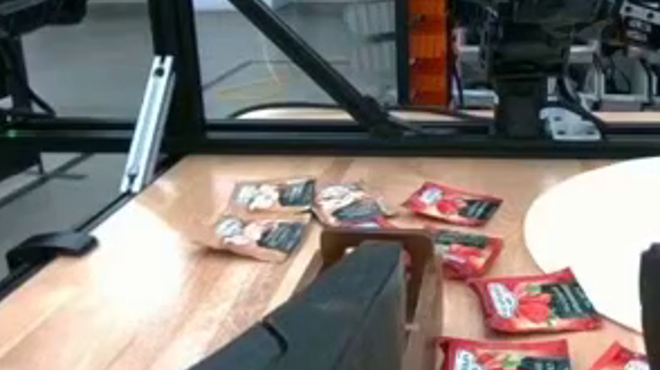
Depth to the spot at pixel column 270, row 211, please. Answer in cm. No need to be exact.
around 64 cm
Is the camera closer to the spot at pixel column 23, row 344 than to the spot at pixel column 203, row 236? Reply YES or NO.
YES
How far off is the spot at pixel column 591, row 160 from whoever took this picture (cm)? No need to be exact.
around 71 cm
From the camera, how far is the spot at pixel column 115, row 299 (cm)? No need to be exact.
around 52 cm
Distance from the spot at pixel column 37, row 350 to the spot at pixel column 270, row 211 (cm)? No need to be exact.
around 22 cm
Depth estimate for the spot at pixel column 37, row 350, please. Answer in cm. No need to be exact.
around 47 cm
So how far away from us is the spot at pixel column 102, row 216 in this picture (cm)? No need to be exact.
around 66 cm
